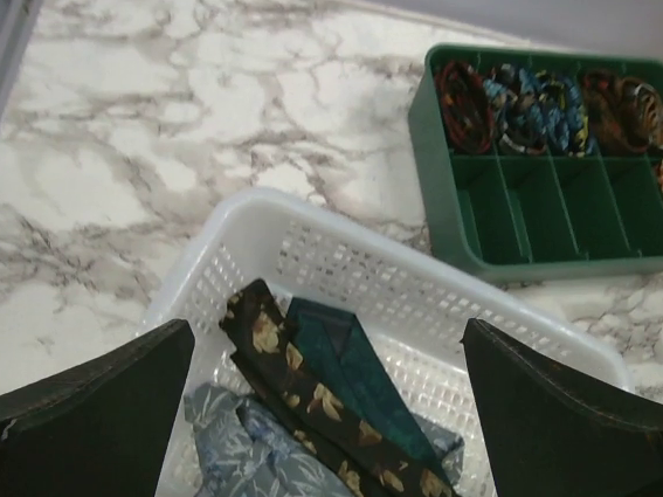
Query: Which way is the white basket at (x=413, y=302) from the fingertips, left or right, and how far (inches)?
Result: right by 2.4in
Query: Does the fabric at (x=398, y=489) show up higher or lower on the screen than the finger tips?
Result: lower
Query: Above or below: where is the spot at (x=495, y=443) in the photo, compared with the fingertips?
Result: below
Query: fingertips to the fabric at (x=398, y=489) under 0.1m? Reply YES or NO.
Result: NO
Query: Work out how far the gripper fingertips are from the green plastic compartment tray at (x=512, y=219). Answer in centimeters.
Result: 32.2cm
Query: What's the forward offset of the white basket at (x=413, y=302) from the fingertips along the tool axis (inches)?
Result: 5.7in
